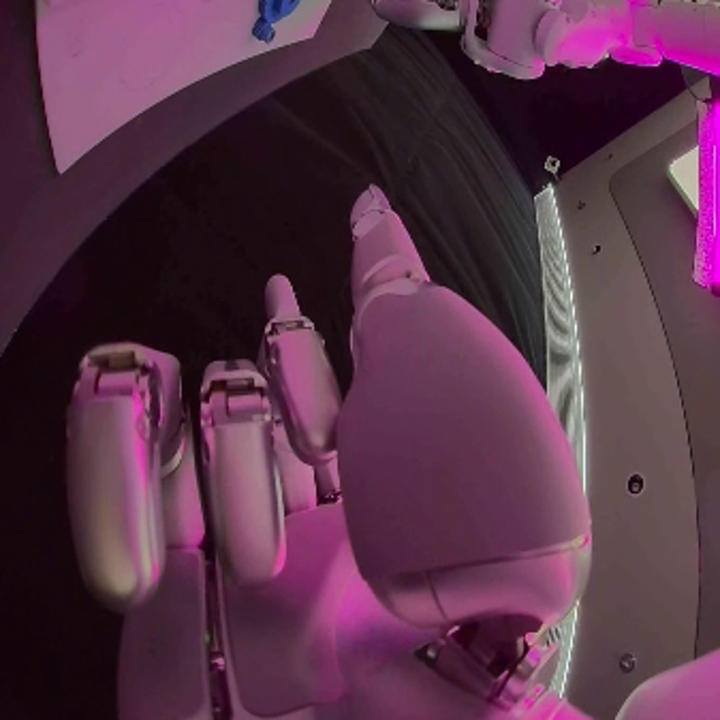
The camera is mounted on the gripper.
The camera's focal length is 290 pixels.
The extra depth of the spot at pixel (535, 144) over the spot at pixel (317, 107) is 5 ft.
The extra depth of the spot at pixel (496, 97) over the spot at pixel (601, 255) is 2 ft.
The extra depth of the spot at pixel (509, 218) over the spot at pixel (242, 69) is 5 ft.
